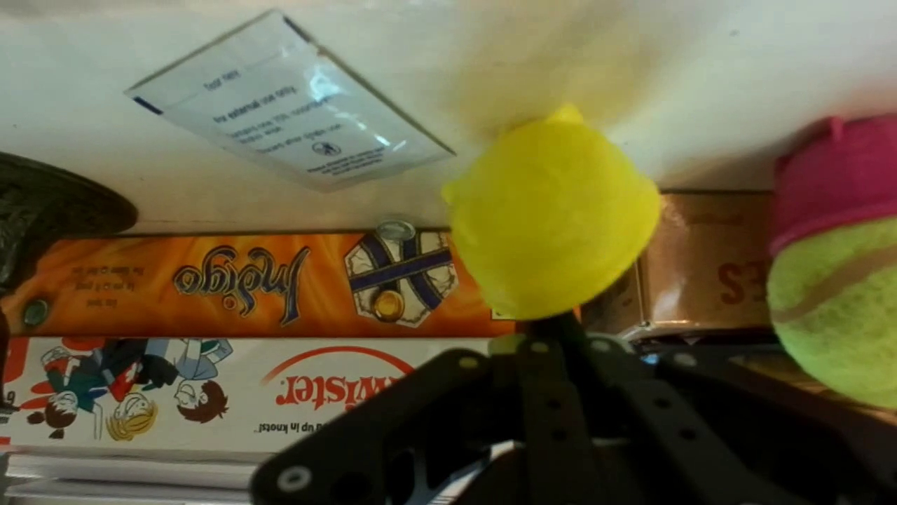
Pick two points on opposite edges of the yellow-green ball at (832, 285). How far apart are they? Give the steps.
Actual size ≈ 4.7 cm
Opposite edges: (832, 229), (832, 388)
Size in the image = 388 − 229 = 159 px
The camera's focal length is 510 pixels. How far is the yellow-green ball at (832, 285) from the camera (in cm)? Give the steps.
Depth = focal length × actual size / size in the image = 510 × 4.7 / 159 = 15.1 cm
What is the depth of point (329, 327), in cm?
23.7
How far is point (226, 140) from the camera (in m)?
0.167
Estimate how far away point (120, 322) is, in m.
0.250
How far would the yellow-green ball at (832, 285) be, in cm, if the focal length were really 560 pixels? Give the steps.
Depth = focal length × actual size / size in the image = 560 × 4.7 / 159 = 16.6 cm
